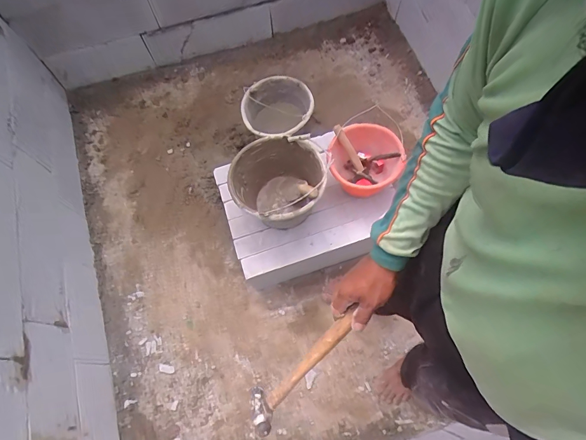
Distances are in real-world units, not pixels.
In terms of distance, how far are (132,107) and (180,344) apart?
109.4cm

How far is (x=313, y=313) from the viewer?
1293mm

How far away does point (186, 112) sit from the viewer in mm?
1716

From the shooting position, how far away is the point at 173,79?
5.677ft

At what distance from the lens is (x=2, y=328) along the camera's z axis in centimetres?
108.3

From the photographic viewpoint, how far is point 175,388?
4.092 ft

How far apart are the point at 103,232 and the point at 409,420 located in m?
1.302

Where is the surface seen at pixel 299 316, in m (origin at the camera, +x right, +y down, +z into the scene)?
(0.024, 0.347, 1.312)

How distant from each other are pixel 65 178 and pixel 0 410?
0.890 m

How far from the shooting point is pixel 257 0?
1722mm

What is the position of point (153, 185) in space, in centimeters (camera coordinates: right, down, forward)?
(-58.9, -14.6, 154.6)

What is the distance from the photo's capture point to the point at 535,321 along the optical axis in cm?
26.1

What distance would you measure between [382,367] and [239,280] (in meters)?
0.594

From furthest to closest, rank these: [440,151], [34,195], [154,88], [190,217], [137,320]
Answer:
[154,88] > [190,217] > [137,320] > [34,195] > [440,151]

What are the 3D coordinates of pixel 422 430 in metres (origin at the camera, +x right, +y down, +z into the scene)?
(0.398, 0.646, 1.126)

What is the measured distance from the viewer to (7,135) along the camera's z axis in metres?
1.182

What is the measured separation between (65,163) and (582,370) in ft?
5.589

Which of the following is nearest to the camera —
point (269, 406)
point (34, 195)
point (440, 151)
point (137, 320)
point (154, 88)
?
point (440, 151)

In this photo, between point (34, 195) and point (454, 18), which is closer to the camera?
point (34, 195)

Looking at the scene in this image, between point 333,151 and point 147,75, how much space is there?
3.239 ft

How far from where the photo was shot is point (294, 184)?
128.4 centimetres

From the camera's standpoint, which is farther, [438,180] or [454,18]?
[454,18]

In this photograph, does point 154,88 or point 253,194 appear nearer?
point 253,194
